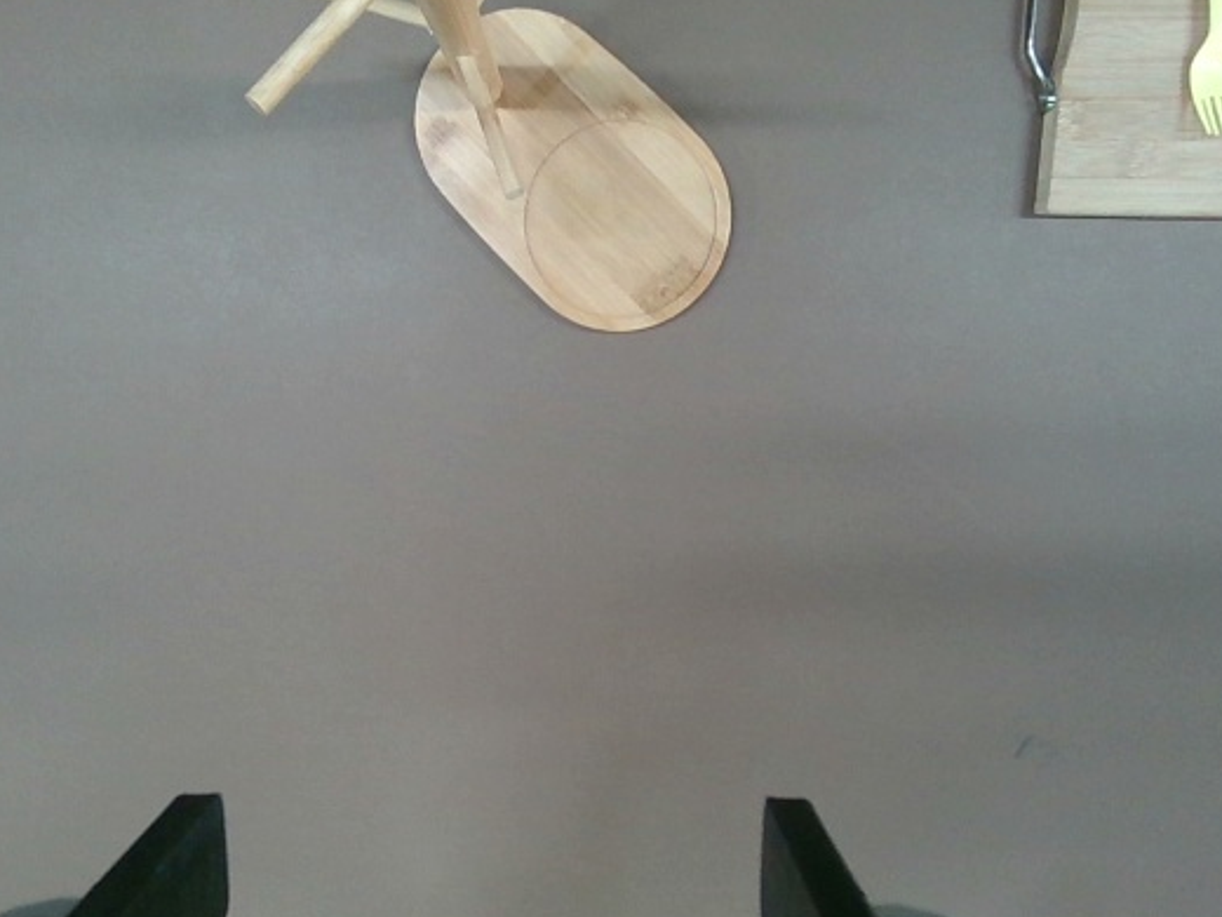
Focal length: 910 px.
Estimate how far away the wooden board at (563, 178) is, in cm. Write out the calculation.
Physical size: about 13.5 cm
Edges: (494, 249), (651, 91)
Size in pixels = sqrt((651 - 494)^2 + (249 - 91)^2) = 223 px
Distance = focal length * physical size / size in pixels = 910 * 13.5 / 223 = 55.1 cm
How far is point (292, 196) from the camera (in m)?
0.58
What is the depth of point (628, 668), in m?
0.64
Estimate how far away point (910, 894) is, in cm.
66.4
